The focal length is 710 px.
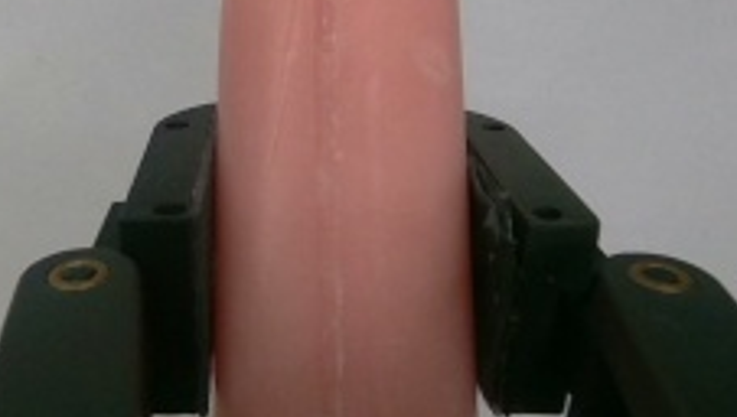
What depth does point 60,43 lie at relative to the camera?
0.635 feet

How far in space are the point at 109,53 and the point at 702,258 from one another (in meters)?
0.177

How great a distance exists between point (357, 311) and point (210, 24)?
0.500ft

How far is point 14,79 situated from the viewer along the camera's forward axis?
18.8cm

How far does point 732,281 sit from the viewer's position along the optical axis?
8.18 inches

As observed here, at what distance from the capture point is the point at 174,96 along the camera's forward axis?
7.68 inches

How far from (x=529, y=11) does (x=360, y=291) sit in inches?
6.77

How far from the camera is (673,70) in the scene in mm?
225

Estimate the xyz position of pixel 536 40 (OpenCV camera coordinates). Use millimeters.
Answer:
(50, -51, 220)

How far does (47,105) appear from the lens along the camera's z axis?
188 millimetres

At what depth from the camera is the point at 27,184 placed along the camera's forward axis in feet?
0.593

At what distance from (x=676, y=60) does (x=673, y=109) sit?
0.66 inches

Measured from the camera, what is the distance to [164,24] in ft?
0.658

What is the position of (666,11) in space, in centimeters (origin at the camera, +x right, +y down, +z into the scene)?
(9.2, -6.2, 23.0)

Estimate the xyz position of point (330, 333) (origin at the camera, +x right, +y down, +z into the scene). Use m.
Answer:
(-0.004, 0.013, 0.072)

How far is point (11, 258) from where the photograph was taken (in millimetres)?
175
